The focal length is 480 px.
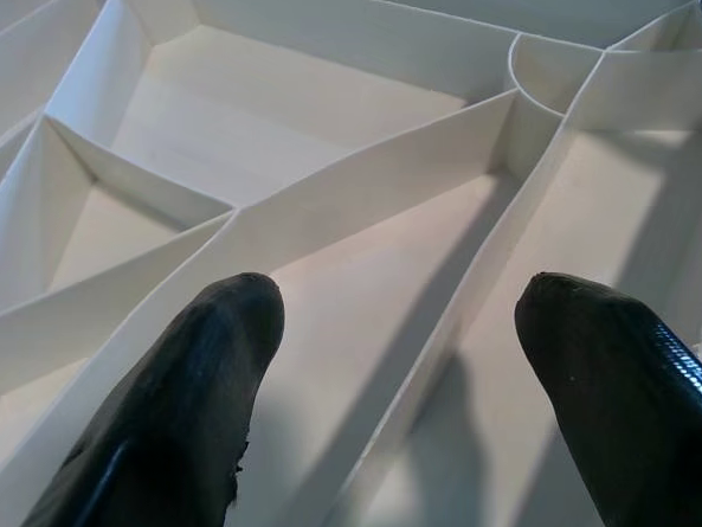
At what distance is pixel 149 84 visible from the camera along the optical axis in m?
0.245

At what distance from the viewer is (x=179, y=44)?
0.261 meters

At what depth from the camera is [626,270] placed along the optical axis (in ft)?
0.501

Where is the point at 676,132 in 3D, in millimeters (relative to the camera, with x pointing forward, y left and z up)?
(181, -125, 51)

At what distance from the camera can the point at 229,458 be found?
0.244 feet

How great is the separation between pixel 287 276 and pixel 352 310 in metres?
0.027

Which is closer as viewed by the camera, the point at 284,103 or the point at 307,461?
the point at 307,461

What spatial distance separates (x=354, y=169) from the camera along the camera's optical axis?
0.156 metres

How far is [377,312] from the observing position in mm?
156

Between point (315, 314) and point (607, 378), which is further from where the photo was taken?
point (315, 314)

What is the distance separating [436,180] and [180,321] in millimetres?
122

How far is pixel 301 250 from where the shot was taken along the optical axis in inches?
6.62

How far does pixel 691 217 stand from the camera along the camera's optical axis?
159mm

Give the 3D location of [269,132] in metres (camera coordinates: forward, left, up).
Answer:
(0.213, 0.036, 0.058)

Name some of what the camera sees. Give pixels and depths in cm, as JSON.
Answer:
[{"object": "ribs", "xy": [367, 156], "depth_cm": 15.5}]

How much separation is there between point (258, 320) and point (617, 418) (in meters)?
0.061

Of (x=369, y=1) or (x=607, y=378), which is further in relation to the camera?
(x=369, y=1)

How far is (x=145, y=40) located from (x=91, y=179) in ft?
0.333
